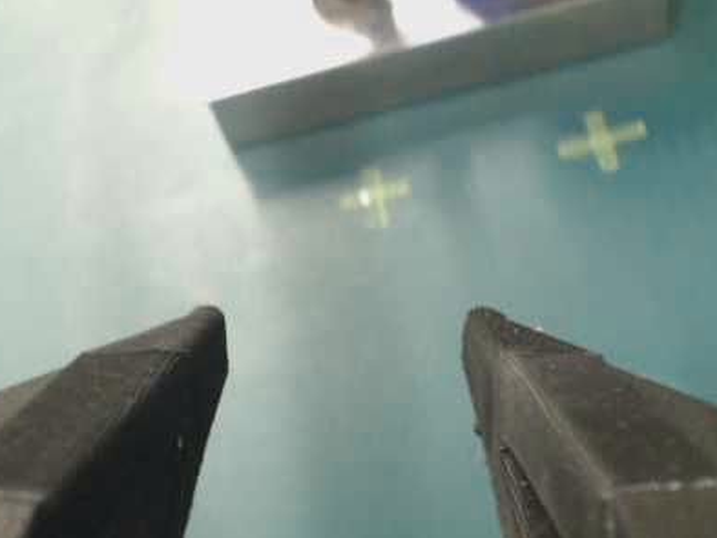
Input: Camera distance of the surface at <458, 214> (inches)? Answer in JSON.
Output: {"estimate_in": 14.0}
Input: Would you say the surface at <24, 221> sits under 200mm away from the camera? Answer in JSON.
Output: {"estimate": false}
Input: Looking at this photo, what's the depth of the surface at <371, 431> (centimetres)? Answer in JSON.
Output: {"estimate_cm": 31.6}
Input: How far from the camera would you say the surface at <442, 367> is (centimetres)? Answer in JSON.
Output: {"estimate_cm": 32.3}
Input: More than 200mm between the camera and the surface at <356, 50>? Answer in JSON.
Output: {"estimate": true}
